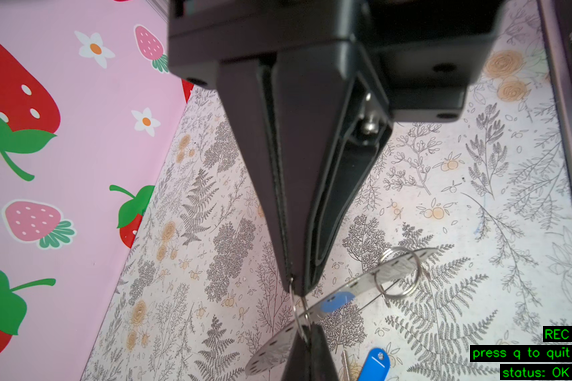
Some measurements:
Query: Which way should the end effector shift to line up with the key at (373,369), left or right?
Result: Right.
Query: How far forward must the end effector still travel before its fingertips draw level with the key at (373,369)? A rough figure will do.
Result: ~3 inches.
